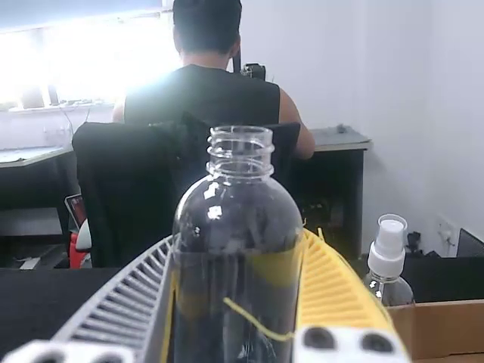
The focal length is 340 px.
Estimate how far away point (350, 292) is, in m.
0.09
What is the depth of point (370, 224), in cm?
172.6
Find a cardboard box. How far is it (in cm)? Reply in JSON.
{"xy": [441, 332], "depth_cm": 28.2}
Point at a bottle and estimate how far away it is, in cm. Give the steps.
Location: (237, 226)
Opposite edges: (174, 244), (302, 244)
Size in the image = 302 − 174 = 128 px
Physical size ≈ 4.0 cm
Distance from the camera = focal length × physical size ÷ size in the image = 340 × 4.0 ÷ 128 = 10.6 cm
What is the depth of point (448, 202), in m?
1.29
